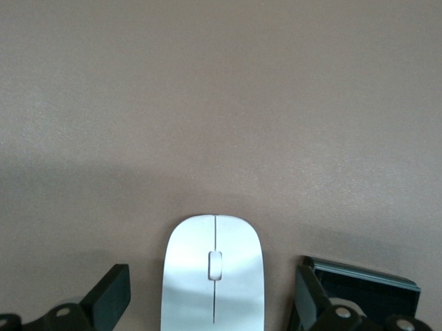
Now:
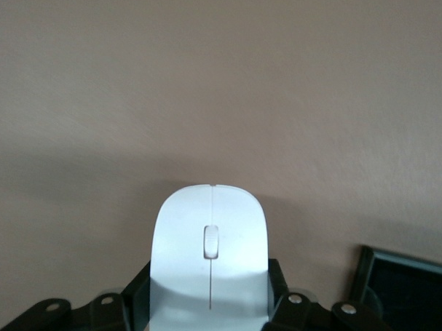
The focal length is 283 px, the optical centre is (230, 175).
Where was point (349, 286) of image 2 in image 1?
[291, 299]
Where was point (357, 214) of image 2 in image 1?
[298, 224]
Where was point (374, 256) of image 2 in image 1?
[315, 267]
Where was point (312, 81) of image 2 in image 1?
[254, 87]
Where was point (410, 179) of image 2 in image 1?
[349, 188]
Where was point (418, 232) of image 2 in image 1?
[357, 241]
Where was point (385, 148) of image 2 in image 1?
[325, 156]
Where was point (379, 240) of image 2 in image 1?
[321, 250]
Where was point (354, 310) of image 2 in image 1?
on the gripper
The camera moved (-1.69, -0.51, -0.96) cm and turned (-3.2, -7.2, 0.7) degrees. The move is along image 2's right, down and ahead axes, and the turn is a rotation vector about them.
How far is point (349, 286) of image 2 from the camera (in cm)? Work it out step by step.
Same point in image 1: (291, 299)
Lens distortion: small
Corrected for the turn = (291, 299) rotated by (3.2, 7.2, -0.7) degrees = (329, 284)
Parallax in x = 329 − 349 = -20 px
Pixels from centre = 329 − 230 = 99 px
Depth = (focal length × move right − pixels from centre × move ahead) ÷ parallax = (283 × (-1.69) − 99 × (-0.96)) ÷ (-20) = (-478.27 − (-95.04)) ÷ (-20) = -383.23 ÷ (-20) = 19.2 cm
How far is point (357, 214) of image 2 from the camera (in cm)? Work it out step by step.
Same point in image 1: (298, 224)
Lens distortion: small
Corrected for the turn = (298, 224) rotated by (3.2, 7.2, -0.7) degrees = (337, 208)
Parallax in x = 337 − 357 = -20 px
Pixels from centre = 337 − 230 = 107 px
Depth = (focal length × move right − pixels from centre × move ahead) ÷ parallax = (283 × (-1.69) − 107 × (-0.96)) ÷ (-20) = (-478.27 − (-102.72)) ÷ (-20) = -375.55 ÷ (-20) = 18.8 cm
